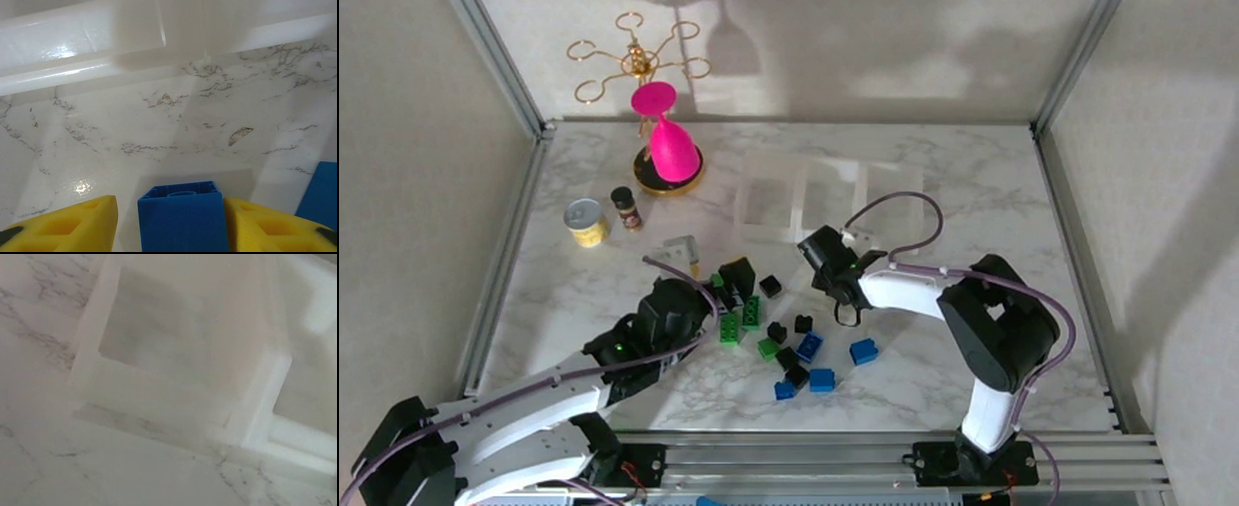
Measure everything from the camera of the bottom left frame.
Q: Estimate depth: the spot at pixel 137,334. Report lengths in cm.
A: 37.7 cm
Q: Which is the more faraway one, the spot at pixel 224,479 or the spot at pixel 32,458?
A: the spot at pixel 224,479
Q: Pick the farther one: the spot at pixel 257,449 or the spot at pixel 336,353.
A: the spot at pixel 336,353
